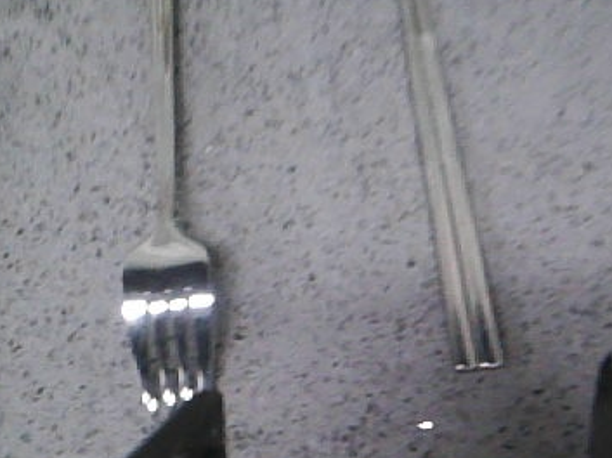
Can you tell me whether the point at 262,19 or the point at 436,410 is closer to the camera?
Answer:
The point at 436,410 is the nearer one.
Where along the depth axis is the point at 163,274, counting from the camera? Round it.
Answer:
Roughly 25 centimeters.
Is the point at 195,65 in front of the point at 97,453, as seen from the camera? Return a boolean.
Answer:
false
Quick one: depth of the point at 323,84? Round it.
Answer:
The point at 323,84 sits about 28 centimeters away.
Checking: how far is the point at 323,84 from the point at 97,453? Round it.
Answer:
13 centimeters or so.
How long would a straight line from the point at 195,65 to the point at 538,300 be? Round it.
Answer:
I'd say 13 centimeters.
